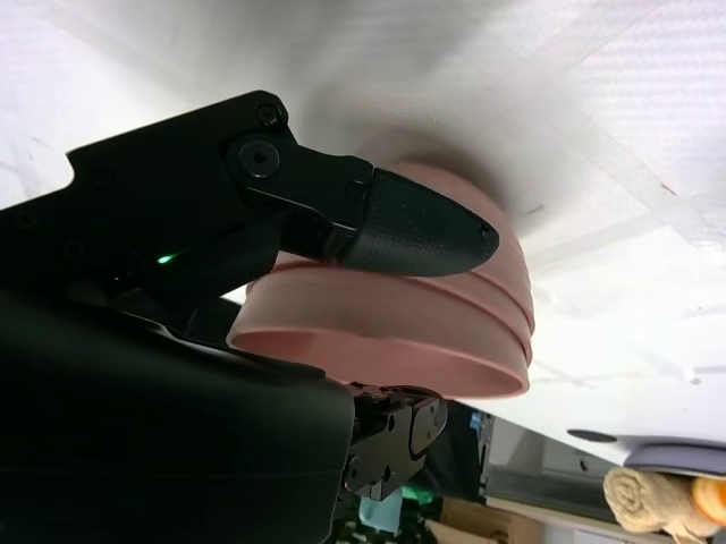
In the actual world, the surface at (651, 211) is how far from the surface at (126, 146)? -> 0.196 m
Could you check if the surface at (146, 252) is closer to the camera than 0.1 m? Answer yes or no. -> yes
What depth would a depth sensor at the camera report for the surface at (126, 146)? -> 0.078 m
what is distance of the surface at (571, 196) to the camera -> 0.192 m
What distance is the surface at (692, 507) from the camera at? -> 0.480 m
